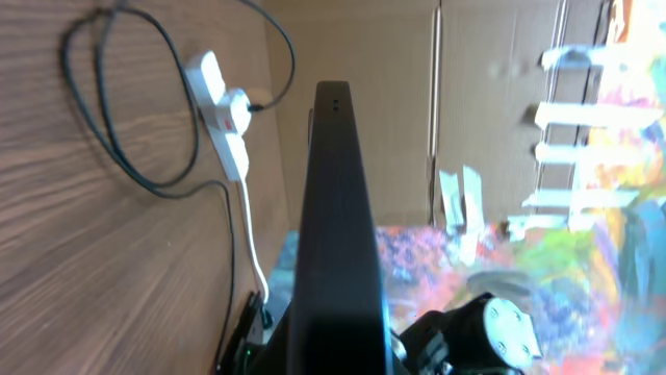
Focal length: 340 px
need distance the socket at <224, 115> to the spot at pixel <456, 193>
76.2 cm
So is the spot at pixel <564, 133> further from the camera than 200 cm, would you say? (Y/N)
N
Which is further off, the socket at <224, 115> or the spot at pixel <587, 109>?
The spot at pixel <587, 109>
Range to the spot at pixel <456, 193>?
101.2 cm
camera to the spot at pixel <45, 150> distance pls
23.4 cm
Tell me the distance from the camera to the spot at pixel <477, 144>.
95.5 cm
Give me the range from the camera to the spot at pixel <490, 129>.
93.9 cm
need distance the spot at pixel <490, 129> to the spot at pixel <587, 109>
25.6 cm
